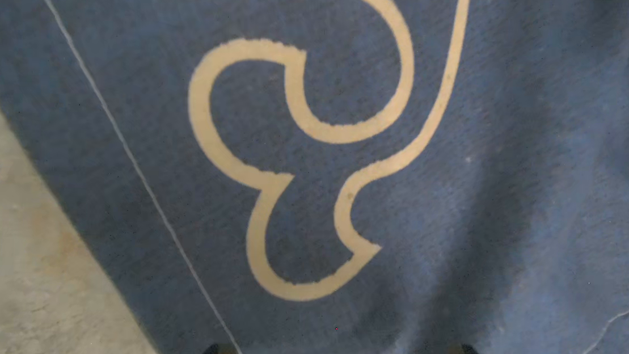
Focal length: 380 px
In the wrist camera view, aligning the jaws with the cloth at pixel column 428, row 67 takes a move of 0.021 metres right and 0.056 metres up.
